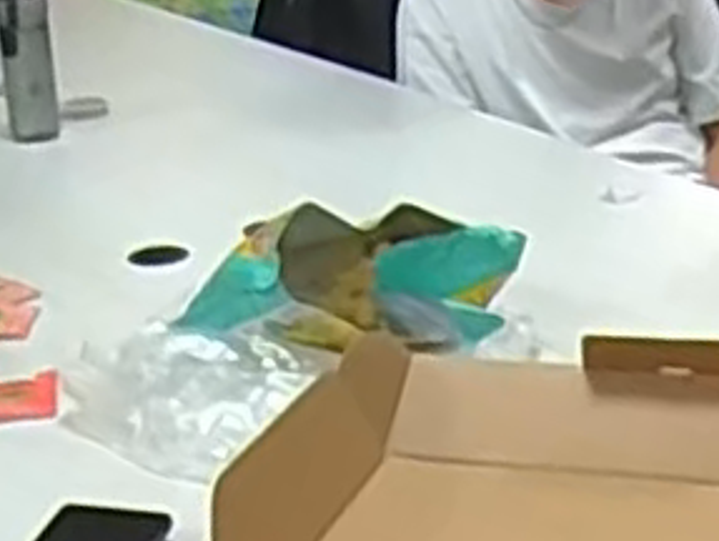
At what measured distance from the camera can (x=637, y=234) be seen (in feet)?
4.626

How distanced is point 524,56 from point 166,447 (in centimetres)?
112.7

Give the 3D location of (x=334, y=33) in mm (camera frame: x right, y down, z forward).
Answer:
(-39, -371, 2279)

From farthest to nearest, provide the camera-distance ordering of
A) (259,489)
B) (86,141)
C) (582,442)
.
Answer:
(86,141), (582,442), (259,489)

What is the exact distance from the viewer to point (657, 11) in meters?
2.032

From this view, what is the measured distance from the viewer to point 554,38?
200.1 cm

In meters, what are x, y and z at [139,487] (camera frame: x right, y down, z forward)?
(-0.148, 0.146, 0.982)

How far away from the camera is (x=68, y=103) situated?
6.176ft

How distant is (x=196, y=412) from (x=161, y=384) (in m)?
0.040

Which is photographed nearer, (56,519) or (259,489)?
(259,489)

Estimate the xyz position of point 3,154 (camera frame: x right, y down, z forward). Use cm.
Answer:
(-42.5, -13.9, 174.8)

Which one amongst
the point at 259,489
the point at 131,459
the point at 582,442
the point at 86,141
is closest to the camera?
the point at 259,489

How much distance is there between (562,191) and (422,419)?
685 millimetres

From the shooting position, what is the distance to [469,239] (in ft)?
3.757

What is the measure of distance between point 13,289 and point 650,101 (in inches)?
40.31

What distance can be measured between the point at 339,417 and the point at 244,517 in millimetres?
130

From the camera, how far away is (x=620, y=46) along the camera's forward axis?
202.1cm

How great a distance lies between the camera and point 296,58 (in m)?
2.030

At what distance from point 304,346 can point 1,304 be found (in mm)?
319

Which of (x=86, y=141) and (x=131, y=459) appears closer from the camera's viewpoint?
(x=131, y=459)

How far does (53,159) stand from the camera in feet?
5.760

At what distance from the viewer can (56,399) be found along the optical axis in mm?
1120
